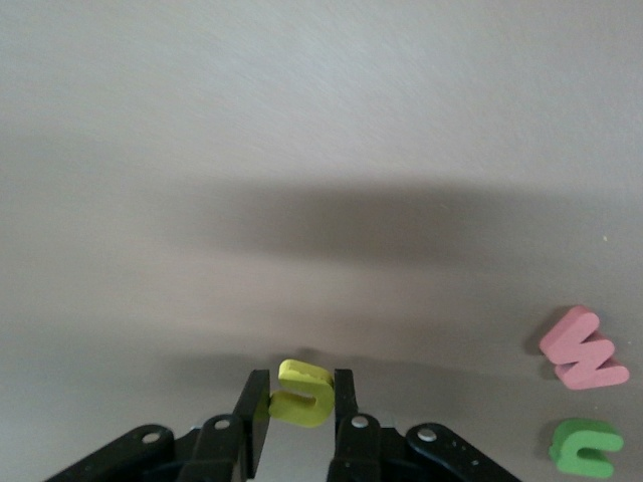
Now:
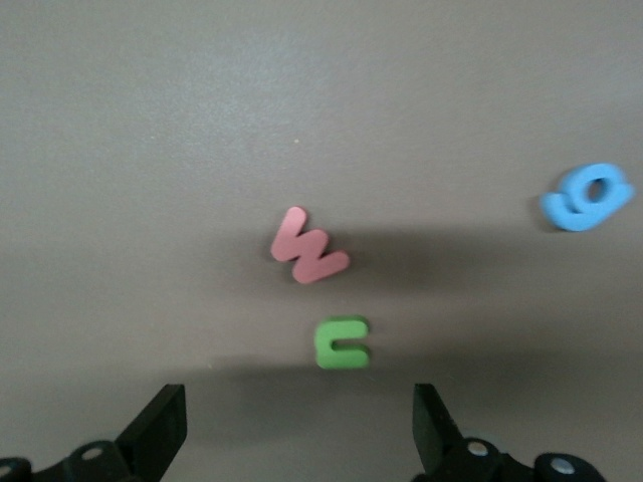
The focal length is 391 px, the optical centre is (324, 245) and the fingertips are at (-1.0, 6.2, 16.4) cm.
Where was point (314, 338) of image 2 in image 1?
[562, 442]
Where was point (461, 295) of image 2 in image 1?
out of view
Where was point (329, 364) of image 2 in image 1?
[568, 468]
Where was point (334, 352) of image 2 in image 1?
[578, 460]
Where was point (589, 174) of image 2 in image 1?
out of view
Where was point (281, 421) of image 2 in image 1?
out of view
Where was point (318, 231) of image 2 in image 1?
[607, 341]
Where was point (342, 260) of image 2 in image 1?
[621, 375]
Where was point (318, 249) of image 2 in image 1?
[601, 360]
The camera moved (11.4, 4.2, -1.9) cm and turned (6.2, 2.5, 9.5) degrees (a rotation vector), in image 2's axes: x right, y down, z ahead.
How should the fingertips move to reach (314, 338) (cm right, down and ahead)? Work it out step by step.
In image 1: (562, 442)
Lens distortion: small
Corrected for the turn = (562, 442) rotated by (-6.2, -2.5, -9.5) degrees = (585, 449)
Shift in x = 585 − 314 = 271 px
Pixels from centre = 585 − 324 = 261 px
Depth = (focal length × move right − pixels from centre × move ahead) ÷ shift = (391 × 11.4 − 261 × (-1.9)) ÷ 271 = (4457.4 − (-495.9)) ÷ 271 = 4953.3 ÷ 271 = 18.3 cm
Right of the camera = (x − centre x) × depth ÷ focal length = (314 − 324) × 18.3 ÷ 391 = -0.5 cm
Down from the camera = (y − centre y) × depth ÷ focal length = (338 − 245) × 18.3 ÷ 391 = 4.4 cm
From the fingertips = (right, down, depth) − fingertips = (-0.5, 4.4, 18.3) − (-1.0, 6.2, 16.4) = (0.5, -1.8, 1.9) cm
Between the fingers? no
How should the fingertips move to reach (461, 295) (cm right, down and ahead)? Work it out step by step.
In image 1: out of view, so can't triangulate
Estimated depth ≈ 18.4 cm
Right of the camera = (x − centre x) × depth ÷ focal length = (461 − 324) × 18.4 ÷ 391 = 6.4 cm
Down from the camera = (y − centre y) × depth ÷ focal length = (295 − 245) × 18.4 ÷ 391 = 2.4 cm
From the fingertips = (right, down, depth) − fingertips = (6.4, 2.4, 18.4) − (-1.0, 6.2, 16.4) = (7.4, -3.8, 2.0) cm
Between the fingers? no
